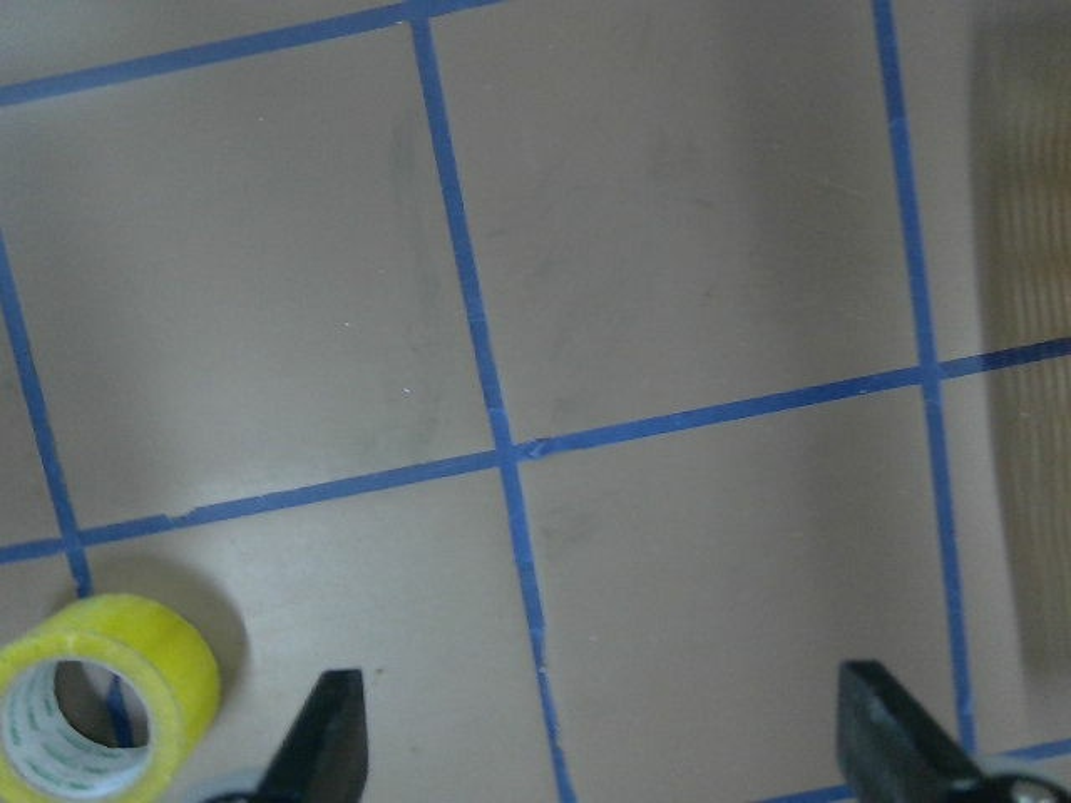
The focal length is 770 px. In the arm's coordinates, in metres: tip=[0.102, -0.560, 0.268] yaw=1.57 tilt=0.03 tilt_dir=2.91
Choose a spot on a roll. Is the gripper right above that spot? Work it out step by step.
Roll: at (124, 634)
Where the gripper would land: (560, 473)
Gap right in the picture: about -0.226 m
Gap up in the picture: about -0.074 m
Picture right, in the arm's axes = (cos(yaw), sin(yaw)) = (cos(1.57), sin(1.57)) = (0.001, 1.000)
Picture up, in the arm's axes = (-sin(yaw), cos(yaw)) = (-1.000, 0.001)
Move = gap right * picture right + gap up * picture up = -0.226 * (0.001, 1.000) + (-0.074) * (-1.000, 0.001) = (0.074, -0.226) m
Target = tip + move = (0.102, -0.560) + (0.074, -0.226) = (0.176, -0.786) m
Length of the move = sqrt(0.074^2 + (-0.226)^2) = 0.238 m
Lined up (within 0.02 m)? 0.238 >= 0.02, so no
